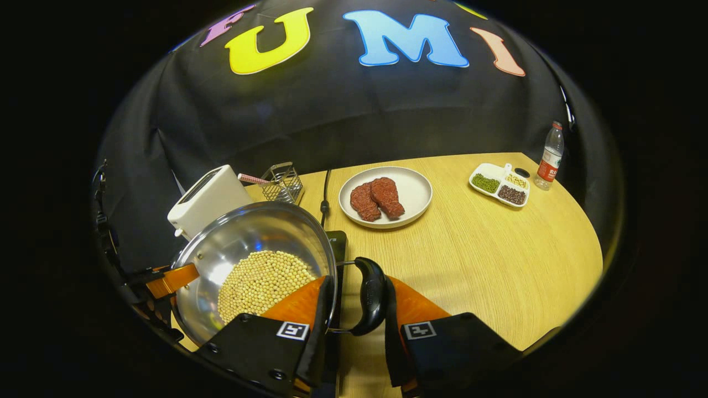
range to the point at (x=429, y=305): 86 mm.
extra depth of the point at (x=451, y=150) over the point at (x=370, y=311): 399 mm.
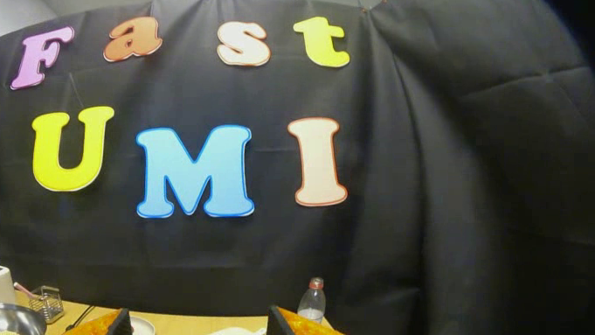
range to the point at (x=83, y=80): 481 mm.
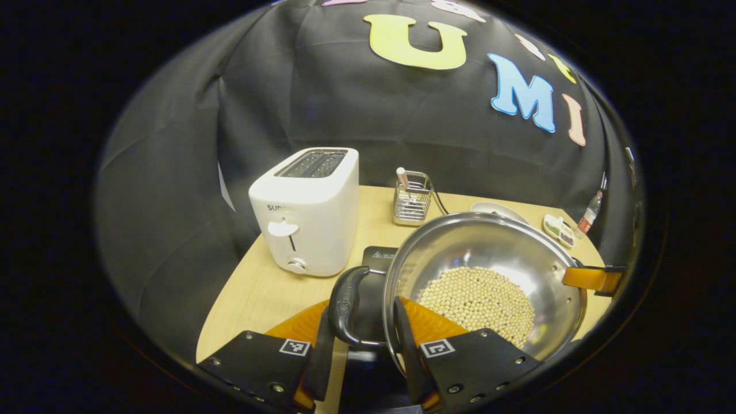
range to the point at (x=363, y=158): 570 mm.
